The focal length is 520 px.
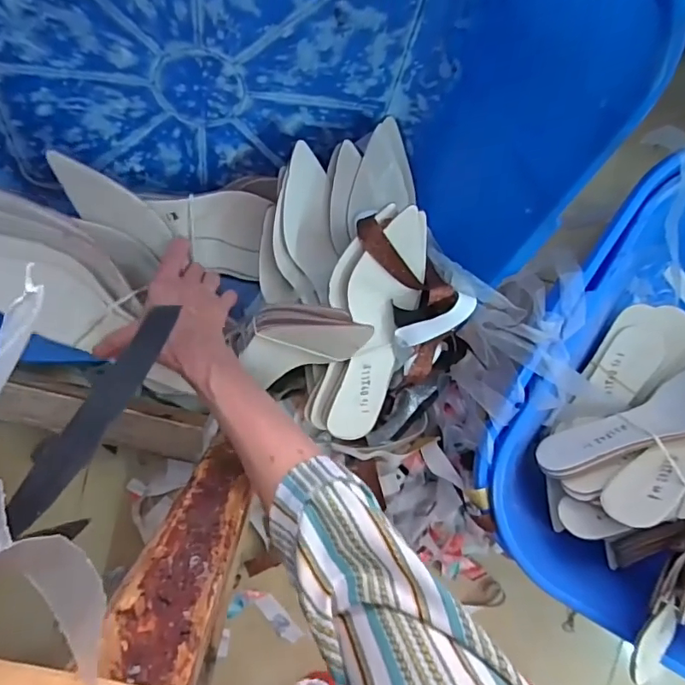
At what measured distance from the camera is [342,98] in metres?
0.504

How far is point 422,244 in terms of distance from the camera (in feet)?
1.645

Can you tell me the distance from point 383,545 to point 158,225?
396mm

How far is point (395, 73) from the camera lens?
0.483m

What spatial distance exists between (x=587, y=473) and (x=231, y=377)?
1.357 ft

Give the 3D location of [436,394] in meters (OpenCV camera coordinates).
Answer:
(0.115, 0.063, 0.637)

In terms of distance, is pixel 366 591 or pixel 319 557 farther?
pixel 319 557

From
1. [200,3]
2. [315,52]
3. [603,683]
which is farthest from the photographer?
[603,683]

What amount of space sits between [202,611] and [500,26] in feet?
1.464

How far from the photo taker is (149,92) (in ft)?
1.572

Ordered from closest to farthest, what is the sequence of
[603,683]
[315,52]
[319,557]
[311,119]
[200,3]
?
[319,557]
[200,3]
[315,52]
[311,119]
[603,683]

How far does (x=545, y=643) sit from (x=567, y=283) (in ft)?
1.846

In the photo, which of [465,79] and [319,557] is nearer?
[319,557]

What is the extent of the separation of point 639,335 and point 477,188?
281 millimetres

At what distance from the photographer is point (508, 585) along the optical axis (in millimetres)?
804

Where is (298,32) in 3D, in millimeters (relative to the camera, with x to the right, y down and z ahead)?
(-37, -260, 440)

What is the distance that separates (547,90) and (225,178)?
1.112ft

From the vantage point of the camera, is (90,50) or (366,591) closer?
(366,591)

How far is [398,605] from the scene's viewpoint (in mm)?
276

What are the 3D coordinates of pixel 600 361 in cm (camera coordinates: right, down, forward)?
(31.2, 2.3, 63.2)

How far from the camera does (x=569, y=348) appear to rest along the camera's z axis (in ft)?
1.802

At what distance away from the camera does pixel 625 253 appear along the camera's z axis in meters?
0.535

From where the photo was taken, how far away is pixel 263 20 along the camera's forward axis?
1.388 feet
